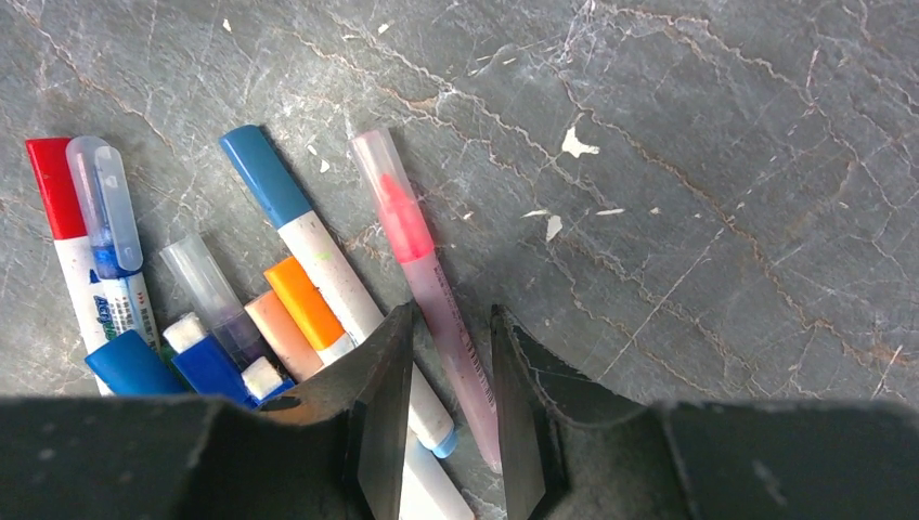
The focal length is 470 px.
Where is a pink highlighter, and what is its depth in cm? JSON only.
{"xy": [374, 154], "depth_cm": 13.3}
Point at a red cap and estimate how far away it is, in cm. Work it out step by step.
Position in the image: (46, 148)
Opposite edges: (47, 138), (64, 239)
Size in the image = √((64 − 47)² + (239 − 138)²) = 102 px
Real size ≈ 3.0 cm
Depth = focal length × real size ÷ size in the image = 470 × 3.0 ÷ 102 = 13.8 cm
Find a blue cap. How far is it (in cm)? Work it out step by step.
Position in the image: (272, 186)
Opposite edges: (235, 129), (294, 218)
Size in the image = √((294 − 235)² + (218 − 129)²) = 107 px
Real size ≈ 3.0 cm
Depth = focal length × real size ÷ size in the image = 470 × 3.0 ÷ 107 = 13.2 cm
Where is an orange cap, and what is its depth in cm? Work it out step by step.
Position in the image: (298, 293)
Opposite edges: (278, 263), (332, 345)
Size in the image = √((332 − 278)² + (345 − 263)²) = 98 px
Real size ≈ 3.1 cm
Depth = focal length × real size ÷ size in the image = 470 × 3.1 ÷ 98 = 14.9 cm
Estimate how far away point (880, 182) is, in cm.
13.3
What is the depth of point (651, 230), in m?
0.141
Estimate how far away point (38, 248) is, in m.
0.158
